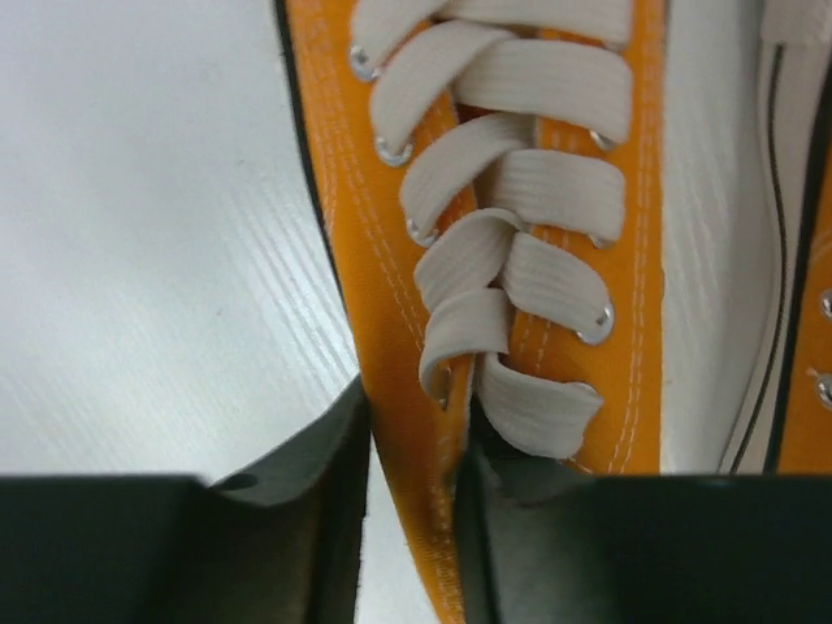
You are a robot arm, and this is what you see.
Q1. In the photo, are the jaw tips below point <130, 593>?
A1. No

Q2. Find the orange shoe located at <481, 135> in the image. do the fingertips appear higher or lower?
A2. Lower

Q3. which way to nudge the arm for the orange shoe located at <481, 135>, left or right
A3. Right

